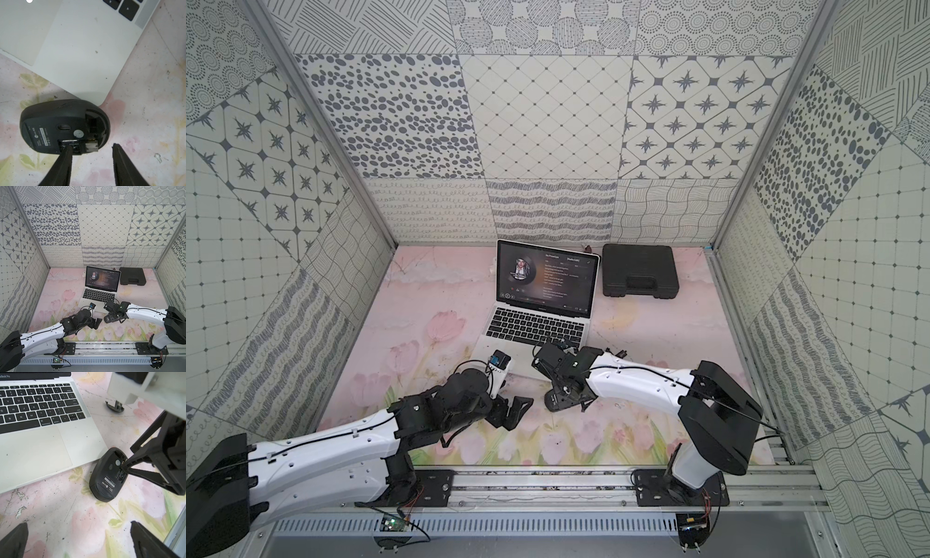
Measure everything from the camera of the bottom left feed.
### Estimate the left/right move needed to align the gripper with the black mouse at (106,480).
I'd say 4.5 cm to the right.

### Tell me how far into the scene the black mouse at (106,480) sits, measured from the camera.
18.2 cm.

